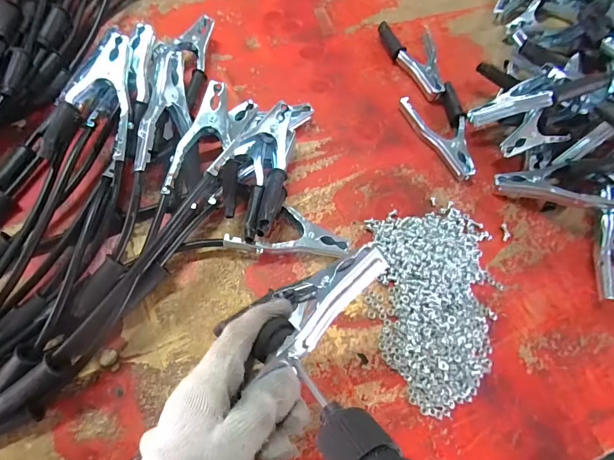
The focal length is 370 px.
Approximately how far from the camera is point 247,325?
24.2 centimetres

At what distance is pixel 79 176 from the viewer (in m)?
0.411

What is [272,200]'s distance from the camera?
0.375m

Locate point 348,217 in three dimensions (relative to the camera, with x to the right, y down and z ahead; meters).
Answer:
(0.049, -0.016, 0.449)

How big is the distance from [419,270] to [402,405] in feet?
0.456

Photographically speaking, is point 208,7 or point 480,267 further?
point 208,7

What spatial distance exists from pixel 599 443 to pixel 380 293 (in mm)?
253

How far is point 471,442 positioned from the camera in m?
0.365

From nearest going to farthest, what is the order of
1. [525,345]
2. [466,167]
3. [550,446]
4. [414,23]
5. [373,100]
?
[550,446]
[525,345]
[466,167]
[373,100]
[414,23]

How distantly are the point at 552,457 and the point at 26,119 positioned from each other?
704 mm

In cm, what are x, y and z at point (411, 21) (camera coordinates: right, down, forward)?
(17.1, -34.3, 61.2)

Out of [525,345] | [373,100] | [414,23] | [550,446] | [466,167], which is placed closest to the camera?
[550,446]

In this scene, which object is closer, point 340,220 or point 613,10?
point 340,220

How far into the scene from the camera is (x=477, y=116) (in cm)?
49.0

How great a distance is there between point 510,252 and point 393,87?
27.8 cm

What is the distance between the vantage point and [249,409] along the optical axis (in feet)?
0.711

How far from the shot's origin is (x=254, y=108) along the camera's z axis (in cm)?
44.9

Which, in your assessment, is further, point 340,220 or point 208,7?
point 208,7

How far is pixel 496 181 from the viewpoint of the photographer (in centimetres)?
47.7

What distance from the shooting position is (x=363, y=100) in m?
0.523

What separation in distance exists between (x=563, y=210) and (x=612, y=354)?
174 millimetres

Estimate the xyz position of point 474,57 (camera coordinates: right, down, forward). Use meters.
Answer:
(0.264, -0.272, 0.593)

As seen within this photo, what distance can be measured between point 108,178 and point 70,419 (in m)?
0.236
